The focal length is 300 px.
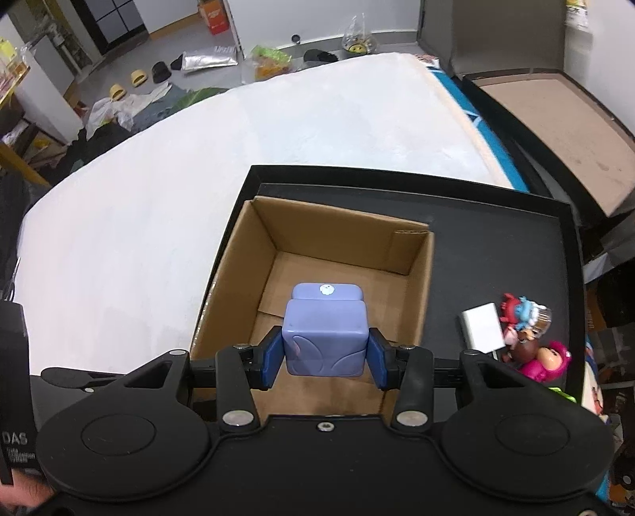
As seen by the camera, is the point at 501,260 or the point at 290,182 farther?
the point at 290,182

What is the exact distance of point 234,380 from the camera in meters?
0.074

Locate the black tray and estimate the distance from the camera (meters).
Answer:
(495, 254), 0.300 meters

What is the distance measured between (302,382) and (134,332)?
0.754ft

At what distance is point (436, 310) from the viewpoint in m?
0.287

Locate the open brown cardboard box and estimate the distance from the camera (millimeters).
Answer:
[420,293], 201 millimeters

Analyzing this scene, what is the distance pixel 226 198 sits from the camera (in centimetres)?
37.0

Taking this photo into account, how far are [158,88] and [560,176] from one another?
1.778 m

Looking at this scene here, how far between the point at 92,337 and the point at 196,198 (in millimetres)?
258

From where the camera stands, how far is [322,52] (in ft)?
3.514

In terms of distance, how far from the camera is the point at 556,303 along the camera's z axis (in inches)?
10.57

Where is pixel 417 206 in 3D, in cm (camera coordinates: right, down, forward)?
(10.7, -6.6, 33.2)

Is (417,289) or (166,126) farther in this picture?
(166,126)

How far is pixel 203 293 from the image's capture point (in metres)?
0.324

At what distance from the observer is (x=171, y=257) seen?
347mm

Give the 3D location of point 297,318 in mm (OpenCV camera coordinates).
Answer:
(-13, 25, 133)

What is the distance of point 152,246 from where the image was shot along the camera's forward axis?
35.7 cm

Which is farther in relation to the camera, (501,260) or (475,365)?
(501,260)

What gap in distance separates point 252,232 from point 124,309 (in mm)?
233

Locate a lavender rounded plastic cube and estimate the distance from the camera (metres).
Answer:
[324, 337], 0.126 metres
